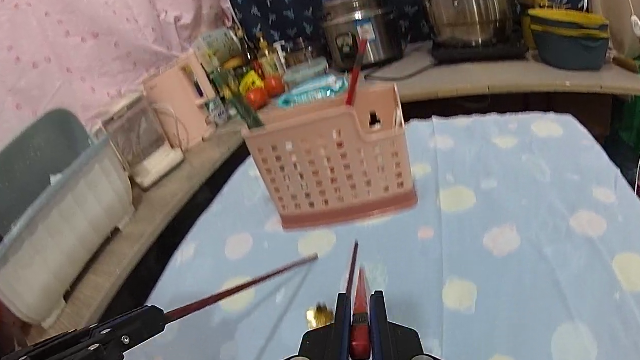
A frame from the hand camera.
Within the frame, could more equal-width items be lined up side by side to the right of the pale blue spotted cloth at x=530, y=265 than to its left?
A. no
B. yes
A
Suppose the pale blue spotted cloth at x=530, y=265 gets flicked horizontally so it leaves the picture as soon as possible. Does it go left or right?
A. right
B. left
A
